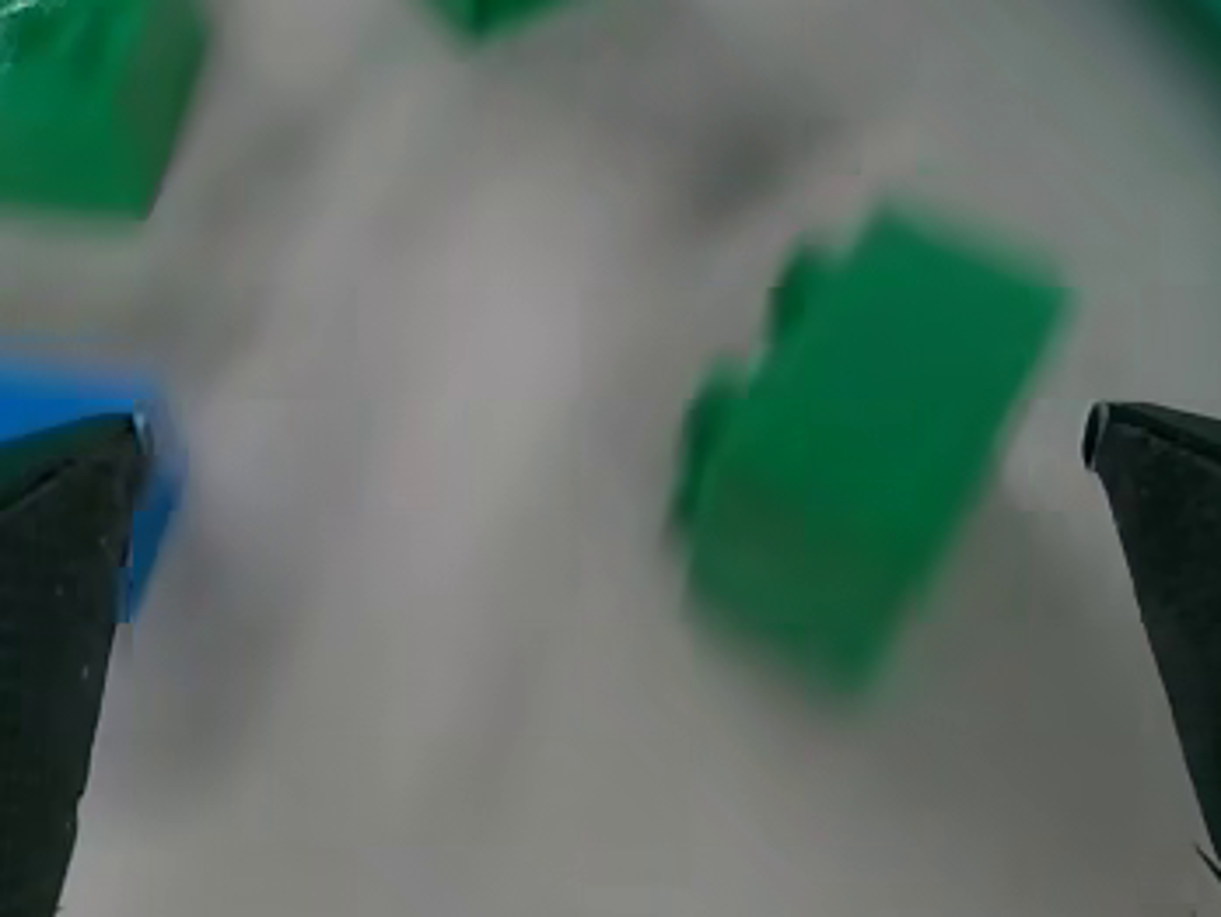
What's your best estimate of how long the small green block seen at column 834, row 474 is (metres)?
About 0.044 m.
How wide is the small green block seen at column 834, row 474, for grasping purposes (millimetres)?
The small green block seen at column 834, row 474: about 23 mm.
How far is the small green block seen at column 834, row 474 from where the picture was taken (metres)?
Roughly 0.120 m from the viewpoint.
